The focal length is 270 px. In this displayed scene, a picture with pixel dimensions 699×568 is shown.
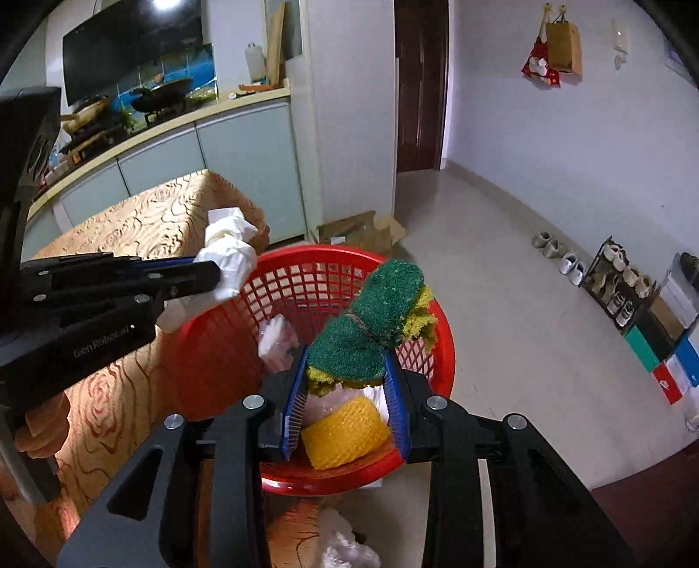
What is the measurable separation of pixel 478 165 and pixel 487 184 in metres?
0.18

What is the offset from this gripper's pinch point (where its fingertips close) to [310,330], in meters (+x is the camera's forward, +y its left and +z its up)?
(0.163, 0.042, -0.012)

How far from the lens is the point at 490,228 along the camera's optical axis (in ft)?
4.68

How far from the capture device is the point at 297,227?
130.2cm

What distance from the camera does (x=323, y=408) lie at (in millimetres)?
254

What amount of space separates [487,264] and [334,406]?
1211mm

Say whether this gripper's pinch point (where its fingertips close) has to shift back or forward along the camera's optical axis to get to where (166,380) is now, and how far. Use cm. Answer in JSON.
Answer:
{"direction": "forward", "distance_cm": 2.9}

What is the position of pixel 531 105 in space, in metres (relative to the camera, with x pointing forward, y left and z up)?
(1.087, -1.147, 1.128)

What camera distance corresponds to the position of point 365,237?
99.1cm

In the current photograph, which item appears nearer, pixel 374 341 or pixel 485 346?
pixel 374 341

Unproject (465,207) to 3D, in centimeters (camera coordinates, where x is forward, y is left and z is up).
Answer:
(159.4, -77.7, 51.9)

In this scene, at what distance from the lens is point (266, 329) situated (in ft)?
0.84

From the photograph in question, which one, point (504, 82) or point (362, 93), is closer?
point (362, 93)

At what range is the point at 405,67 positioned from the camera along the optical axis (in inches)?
55.03

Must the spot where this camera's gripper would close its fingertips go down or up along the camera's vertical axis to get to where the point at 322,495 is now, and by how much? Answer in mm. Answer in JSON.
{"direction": "down", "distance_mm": 71}

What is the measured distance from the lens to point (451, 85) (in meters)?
1.56

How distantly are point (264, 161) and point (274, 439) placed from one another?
113.9cm

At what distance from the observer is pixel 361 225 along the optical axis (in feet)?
3.52

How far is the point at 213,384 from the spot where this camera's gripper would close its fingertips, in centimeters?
13.8

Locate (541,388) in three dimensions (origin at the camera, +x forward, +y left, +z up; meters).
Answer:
(0.744, -0.709, -0.373)

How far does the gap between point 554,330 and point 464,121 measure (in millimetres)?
1676

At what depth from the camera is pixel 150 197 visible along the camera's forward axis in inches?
15.30

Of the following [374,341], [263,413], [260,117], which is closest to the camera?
[263,413]

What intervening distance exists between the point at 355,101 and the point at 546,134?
1.29m

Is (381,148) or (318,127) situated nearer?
(318,127)

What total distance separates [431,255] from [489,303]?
0.38m

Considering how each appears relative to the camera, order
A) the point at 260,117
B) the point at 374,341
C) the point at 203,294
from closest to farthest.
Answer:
the point at 374,341
the point at 203,294
the point at 260,117
